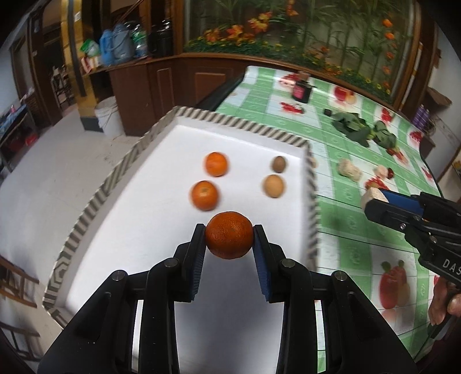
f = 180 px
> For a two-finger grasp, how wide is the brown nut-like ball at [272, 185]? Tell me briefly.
About 0.026 m.
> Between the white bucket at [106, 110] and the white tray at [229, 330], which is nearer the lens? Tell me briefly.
Looks like the white tray.
